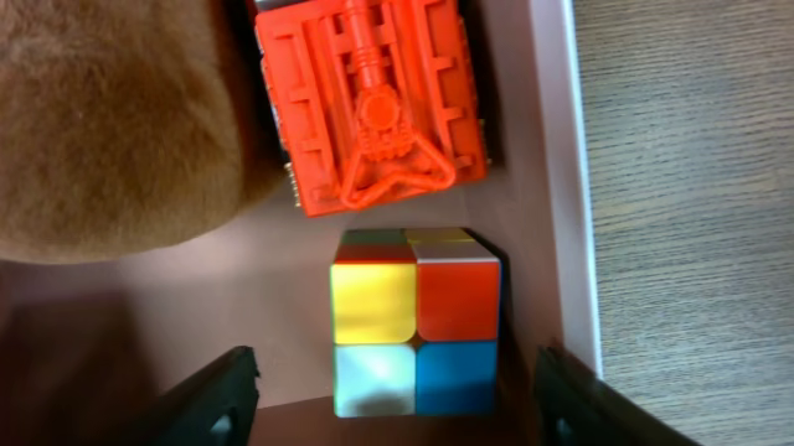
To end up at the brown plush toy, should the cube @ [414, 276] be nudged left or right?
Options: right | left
left
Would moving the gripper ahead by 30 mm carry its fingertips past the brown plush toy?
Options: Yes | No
Yes
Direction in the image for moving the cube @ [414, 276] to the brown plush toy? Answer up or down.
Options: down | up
up
